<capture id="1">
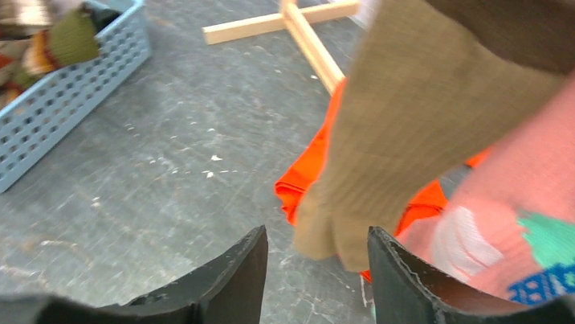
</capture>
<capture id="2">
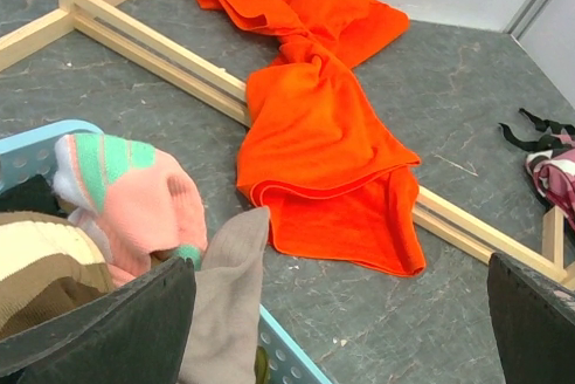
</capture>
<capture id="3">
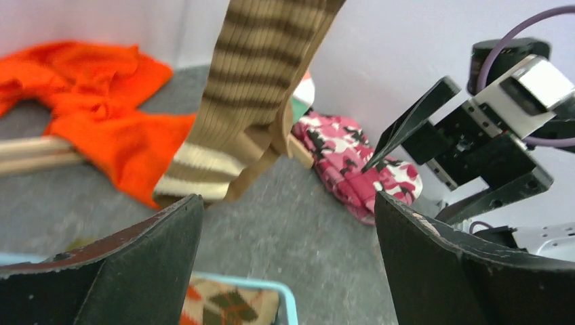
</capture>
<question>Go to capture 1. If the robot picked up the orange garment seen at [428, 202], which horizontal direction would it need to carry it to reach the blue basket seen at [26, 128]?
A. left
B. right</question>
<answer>A. left</answer>
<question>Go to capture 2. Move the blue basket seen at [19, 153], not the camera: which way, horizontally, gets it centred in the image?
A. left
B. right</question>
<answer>B. right</answer>
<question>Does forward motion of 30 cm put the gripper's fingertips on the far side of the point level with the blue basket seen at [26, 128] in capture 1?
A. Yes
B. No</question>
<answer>A. Yes</answer>
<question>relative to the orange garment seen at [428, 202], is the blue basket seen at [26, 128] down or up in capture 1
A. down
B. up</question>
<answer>B. up</answer>
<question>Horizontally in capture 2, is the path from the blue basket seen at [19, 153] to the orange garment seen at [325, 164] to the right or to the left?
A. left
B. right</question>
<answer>B. right</answer>
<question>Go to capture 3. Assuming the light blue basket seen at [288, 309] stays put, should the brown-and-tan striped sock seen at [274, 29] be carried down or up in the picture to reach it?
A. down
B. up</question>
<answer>A. down</answer>
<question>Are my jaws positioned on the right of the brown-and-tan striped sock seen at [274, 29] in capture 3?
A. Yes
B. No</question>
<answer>A. Yes</answer>
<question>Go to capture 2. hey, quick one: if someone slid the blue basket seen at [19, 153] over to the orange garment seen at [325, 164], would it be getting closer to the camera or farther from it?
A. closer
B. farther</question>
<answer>B. farther</answer>
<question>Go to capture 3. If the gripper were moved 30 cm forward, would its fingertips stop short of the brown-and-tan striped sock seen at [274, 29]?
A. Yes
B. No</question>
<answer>B. No</answer>
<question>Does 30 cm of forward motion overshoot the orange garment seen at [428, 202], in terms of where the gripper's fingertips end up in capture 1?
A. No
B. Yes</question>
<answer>B. Yes</answer>
